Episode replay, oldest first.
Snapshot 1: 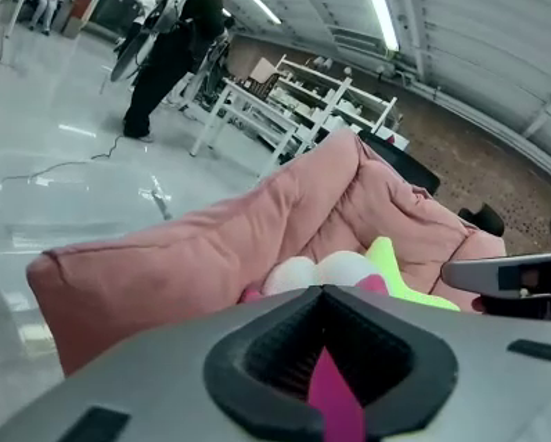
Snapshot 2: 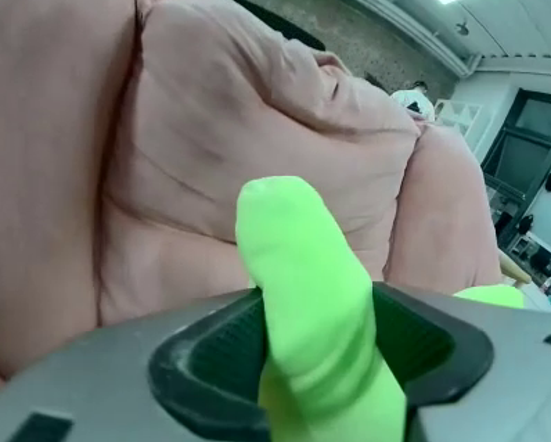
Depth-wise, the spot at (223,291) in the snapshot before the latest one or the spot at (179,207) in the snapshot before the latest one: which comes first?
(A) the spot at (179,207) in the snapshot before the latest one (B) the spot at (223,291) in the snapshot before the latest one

(B)

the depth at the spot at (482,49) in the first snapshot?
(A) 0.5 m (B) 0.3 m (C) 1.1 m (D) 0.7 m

(C)

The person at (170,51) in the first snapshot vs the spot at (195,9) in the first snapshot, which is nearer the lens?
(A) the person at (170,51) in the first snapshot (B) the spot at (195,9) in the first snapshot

(B)

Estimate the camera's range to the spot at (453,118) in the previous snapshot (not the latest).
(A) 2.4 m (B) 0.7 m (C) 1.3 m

(A)

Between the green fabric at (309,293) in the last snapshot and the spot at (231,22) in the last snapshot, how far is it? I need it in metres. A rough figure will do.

0.2 m

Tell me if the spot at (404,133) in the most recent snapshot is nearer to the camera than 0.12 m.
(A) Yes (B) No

(B)

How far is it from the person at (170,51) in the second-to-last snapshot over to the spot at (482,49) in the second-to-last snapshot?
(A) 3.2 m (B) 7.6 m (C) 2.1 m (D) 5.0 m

(A)

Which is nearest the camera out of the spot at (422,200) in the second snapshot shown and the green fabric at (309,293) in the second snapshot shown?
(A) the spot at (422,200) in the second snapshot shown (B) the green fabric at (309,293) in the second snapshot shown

(B)

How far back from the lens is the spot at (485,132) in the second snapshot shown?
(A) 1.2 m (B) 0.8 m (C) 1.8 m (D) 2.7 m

(C)

